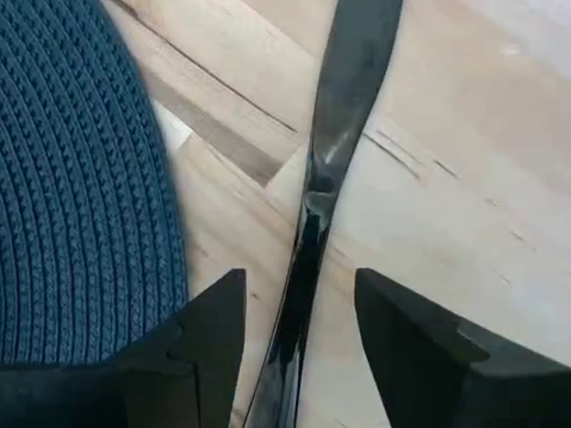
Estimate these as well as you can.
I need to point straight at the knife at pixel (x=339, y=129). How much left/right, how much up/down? Right 1.4cm, up 3.8cm.
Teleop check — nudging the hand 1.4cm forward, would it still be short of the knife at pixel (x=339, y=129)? Yes.
